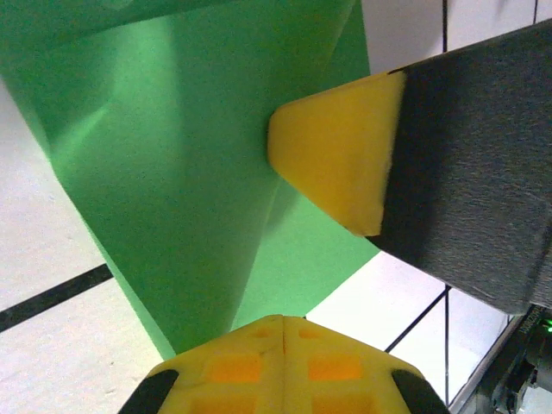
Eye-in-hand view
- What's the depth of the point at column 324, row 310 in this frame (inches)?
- The camera is 5.0 inches from the point at column 324, row 310.
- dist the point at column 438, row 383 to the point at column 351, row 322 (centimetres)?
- It comes to 11.9 centimetres.
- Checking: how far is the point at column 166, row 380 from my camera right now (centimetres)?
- 6.1 centimetres from the camera.
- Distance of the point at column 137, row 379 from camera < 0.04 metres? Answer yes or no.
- No.
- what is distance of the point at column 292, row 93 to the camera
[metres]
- Looks like 0.097 metres.
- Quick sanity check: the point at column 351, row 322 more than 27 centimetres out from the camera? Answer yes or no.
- No.
